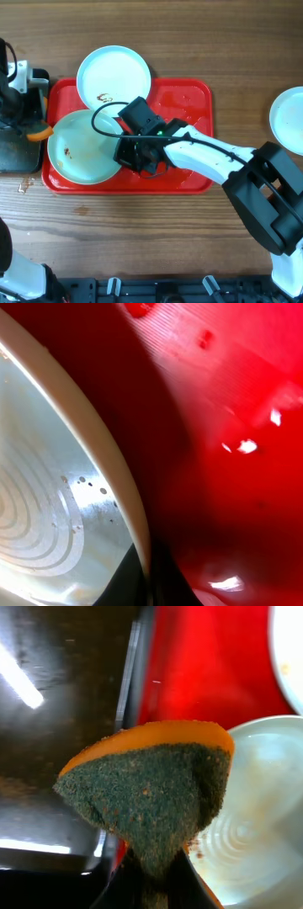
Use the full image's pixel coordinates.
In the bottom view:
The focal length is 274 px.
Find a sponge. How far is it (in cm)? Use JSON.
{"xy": [157, 795], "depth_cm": 7.9}
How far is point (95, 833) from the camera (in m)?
0.218
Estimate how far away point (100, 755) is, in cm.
8.5
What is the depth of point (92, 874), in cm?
22.4
